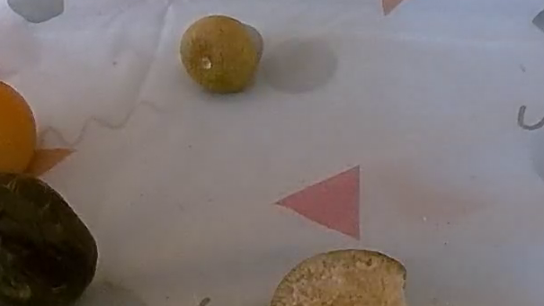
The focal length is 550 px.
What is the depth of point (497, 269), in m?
0.14
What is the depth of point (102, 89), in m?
0.19
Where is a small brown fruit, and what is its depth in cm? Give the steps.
Position in the image: (218, 46)
Edges: (210, 91), (228, 17)
Size in the image = sqrt((228 - 210)^2 + (91 - 17)^2) = 76 px
True size: about 2.6 cm
Distance = focal length * true size / size in the image = 550 * 2.6 / 76 = 18.8 cm
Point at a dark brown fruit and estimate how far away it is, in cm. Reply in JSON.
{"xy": [8, 237], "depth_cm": 10.7}
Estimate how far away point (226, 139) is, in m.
0.17
